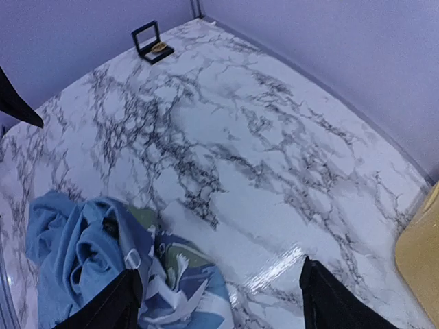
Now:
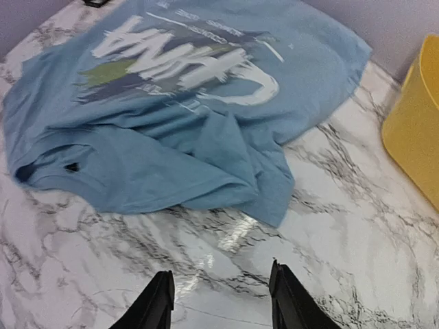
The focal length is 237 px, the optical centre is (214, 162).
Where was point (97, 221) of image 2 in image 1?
hidden
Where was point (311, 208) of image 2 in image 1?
hidden
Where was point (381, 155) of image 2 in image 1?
[390, 267]
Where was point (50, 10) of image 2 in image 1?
[107, 53]
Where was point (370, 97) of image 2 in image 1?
[395, 203]
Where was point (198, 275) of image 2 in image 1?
out of view
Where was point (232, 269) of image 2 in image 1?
out of view
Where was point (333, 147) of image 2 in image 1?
[343, 257]
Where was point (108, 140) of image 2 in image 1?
hidden
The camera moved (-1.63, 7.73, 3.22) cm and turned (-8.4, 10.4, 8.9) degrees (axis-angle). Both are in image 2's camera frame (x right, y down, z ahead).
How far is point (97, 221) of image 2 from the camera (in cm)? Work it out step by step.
Match in image 1: hidden, so can't triangulate
Depth ≈ 23.8 cm
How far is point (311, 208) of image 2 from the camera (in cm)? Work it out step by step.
Match in image 1: hidden, so can't triangulate
Depth ≈ 23.8 cm
